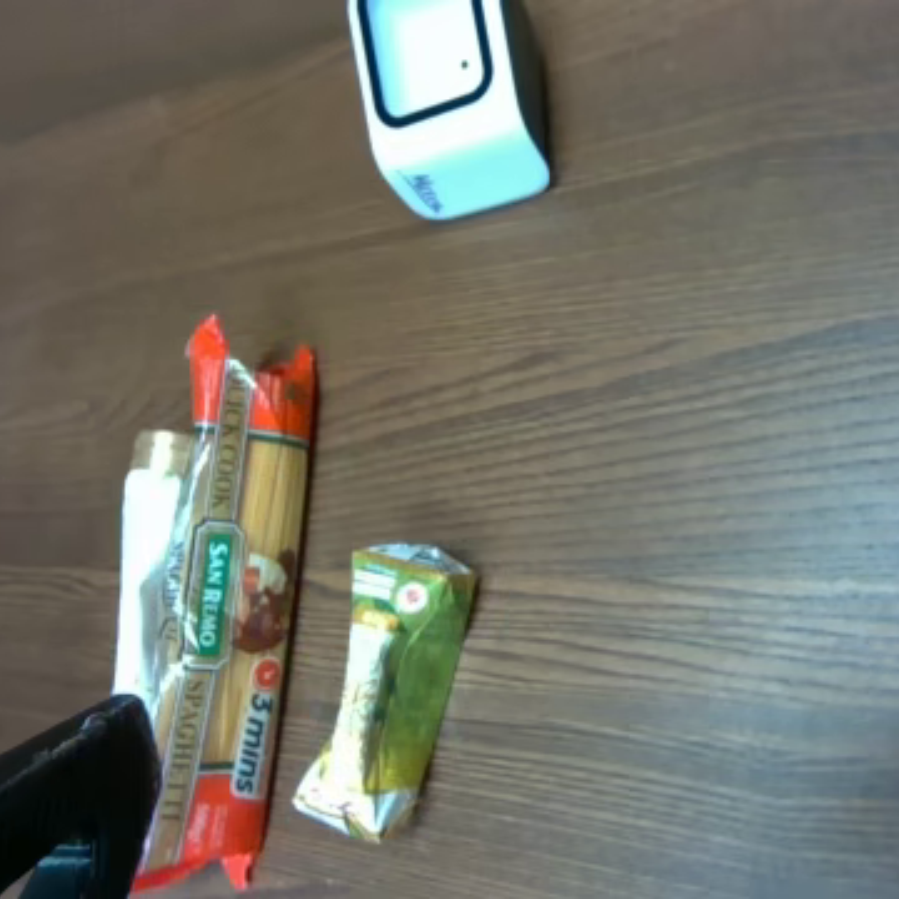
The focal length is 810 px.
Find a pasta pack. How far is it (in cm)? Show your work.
Position in the image: (213, 500)
Edge pixels: (122, 597), (291, 614)
Size in the image = √((291 − 122)² + (614 − 597)²) = 170 px
Real size ≈ 10.2 cm
Distance = focal length × real size / size in the image = 810 × 10.2 / 170 = 48.6 cm
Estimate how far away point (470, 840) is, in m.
0.396
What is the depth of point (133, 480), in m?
0.489
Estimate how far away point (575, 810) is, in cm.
37.9
